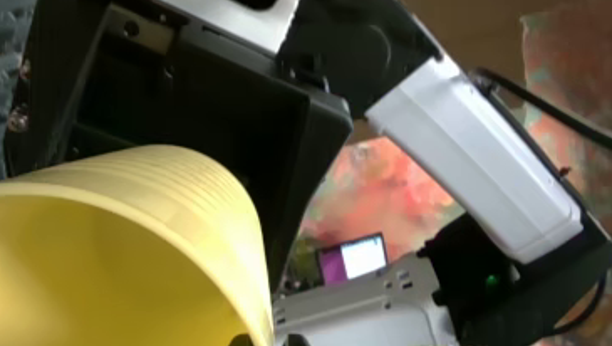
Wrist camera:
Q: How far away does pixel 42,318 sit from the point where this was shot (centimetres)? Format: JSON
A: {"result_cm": 12}
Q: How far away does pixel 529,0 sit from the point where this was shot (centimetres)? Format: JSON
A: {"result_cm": 87}
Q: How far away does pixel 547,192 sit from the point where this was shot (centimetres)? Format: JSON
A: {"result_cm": 34}
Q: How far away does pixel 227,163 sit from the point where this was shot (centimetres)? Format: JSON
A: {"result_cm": 19}
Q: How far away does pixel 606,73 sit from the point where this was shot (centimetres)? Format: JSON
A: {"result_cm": 243}
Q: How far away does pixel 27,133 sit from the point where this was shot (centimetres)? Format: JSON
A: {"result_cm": 15}
